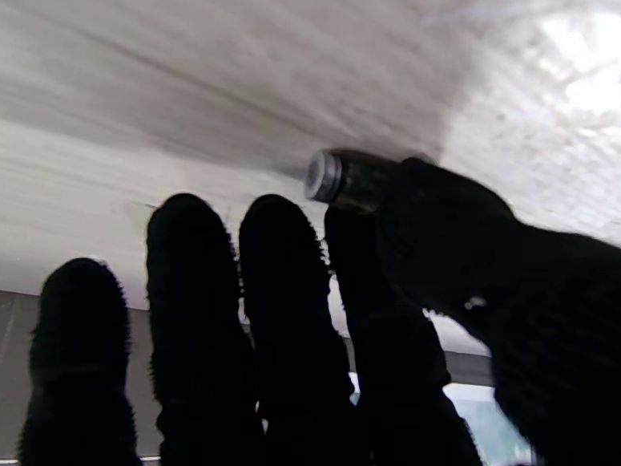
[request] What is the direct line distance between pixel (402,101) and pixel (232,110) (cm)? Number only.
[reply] 3.0
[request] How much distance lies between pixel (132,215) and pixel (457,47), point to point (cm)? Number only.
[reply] 11.7
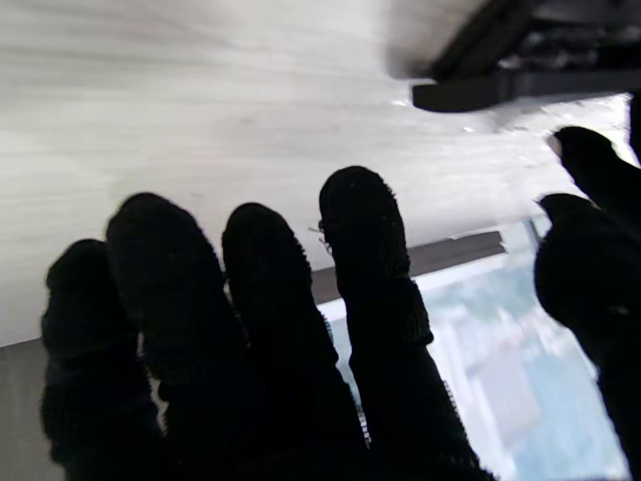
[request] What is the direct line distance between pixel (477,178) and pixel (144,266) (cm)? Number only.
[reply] 24.9
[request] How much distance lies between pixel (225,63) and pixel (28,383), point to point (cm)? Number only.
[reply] 39.4
